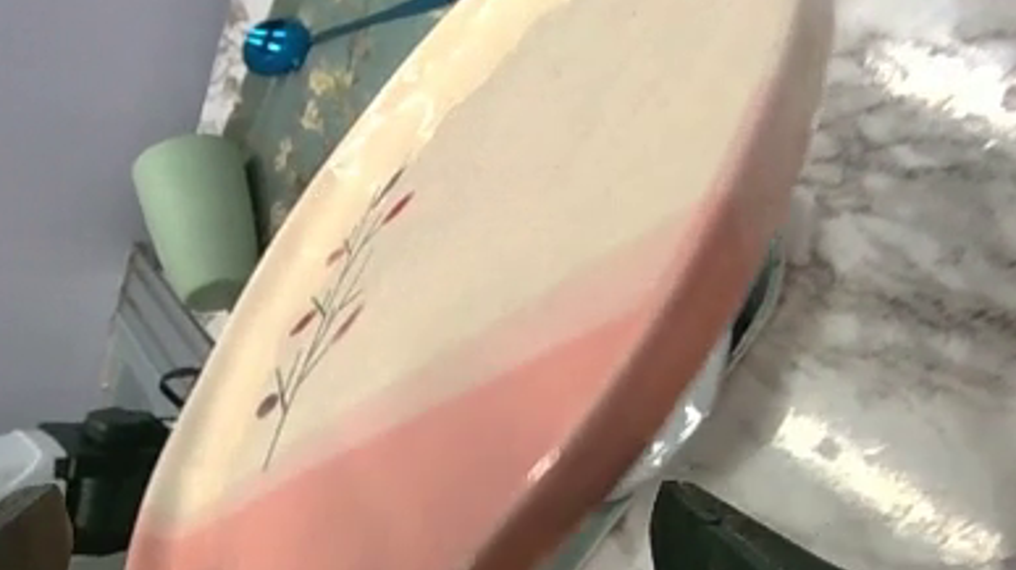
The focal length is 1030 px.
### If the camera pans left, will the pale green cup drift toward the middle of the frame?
Yes

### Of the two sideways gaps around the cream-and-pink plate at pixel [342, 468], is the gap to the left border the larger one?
No

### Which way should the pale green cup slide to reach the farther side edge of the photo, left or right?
Right

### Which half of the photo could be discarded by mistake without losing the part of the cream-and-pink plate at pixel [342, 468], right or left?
Right

